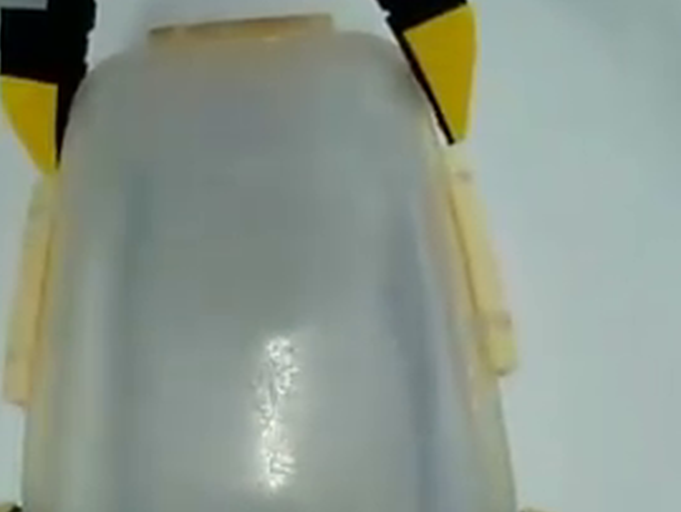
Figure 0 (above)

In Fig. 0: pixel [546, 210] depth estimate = 226 mm
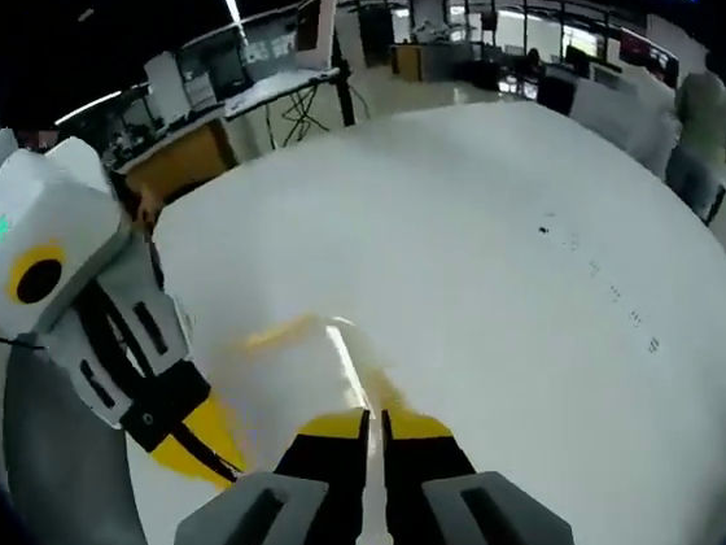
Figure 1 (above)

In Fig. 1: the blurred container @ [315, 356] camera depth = 239 mm
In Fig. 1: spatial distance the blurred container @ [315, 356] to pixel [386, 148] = 411 mm
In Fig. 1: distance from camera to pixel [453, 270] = 280 mm
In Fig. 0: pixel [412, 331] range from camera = 134 mm
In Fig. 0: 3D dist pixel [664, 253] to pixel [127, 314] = 231 mm
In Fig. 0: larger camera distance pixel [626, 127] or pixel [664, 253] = Pixel [626, 127]
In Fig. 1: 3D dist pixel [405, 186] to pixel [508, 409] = 324 mm
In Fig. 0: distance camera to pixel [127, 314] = 133 mm
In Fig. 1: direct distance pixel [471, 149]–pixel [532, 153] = 134 mm
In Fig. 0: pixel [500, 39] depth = 283 mm
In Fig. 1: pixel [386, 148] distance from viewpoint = 490 mm
